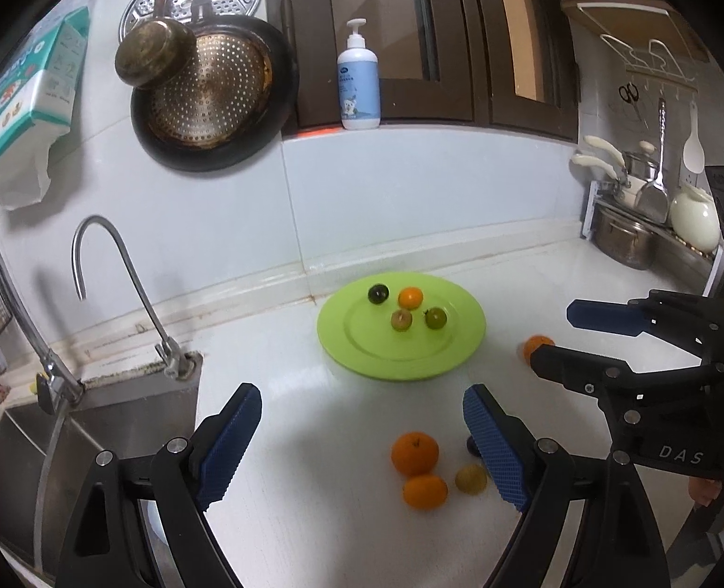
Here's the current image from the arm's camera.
Question: Checking: how far is the spot at (x=177, y=187) from my camera right now?
Answer: 31.6 centimeters.

Question: Could you check if the spot at (x=359, y=197) is closer to the camera than 90 centimeters? True or false?
Answer: True.

Question: What's the depth of the green plate at (x=459, y=351) in this frame?
Answer: 31.0 centimeters.

Question: Can you tell me which is farther away, the shiny metal tap at (x=135, y=280) or the smooth white counter at (x=318, y=459)?
Answer: The shiny metal tap.

